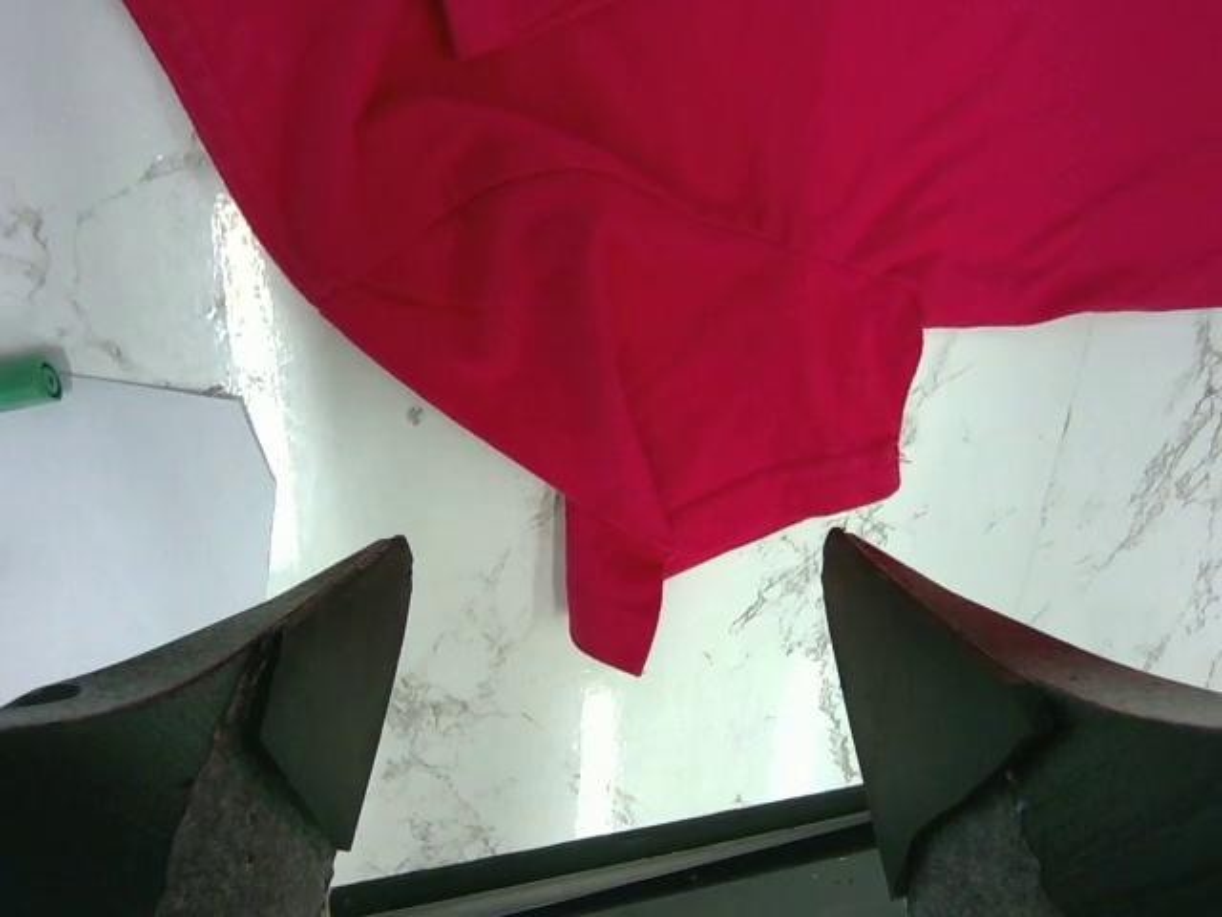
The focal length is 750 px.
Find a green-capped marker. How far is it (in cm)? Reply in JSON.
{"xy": [31, 383], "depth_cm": 18.1}
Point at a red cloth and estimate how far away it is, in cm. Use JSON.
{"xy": [655, 237], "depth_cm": 22.3}
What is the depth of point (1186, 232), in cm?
28.3
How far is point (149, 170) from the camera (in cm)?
18.3
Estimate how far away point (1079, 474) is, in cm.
31.1
